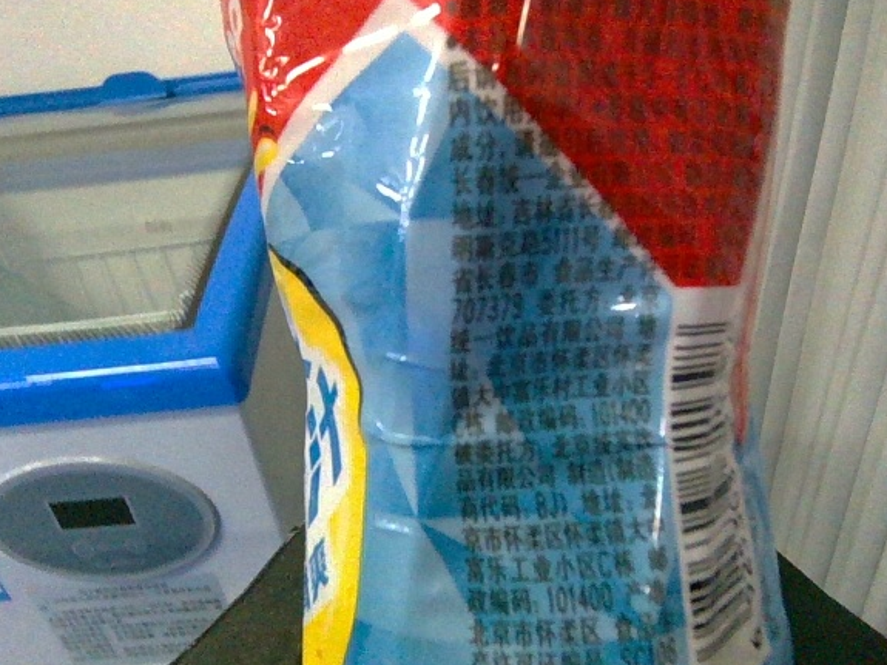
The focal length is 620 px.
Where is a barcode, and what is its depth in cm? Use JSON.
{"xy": [714, 536], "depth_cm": 6.1}
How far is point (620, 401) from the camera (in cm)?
6.1
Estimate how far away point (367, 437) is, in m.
0.062
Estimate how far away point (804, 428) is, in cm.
54.6
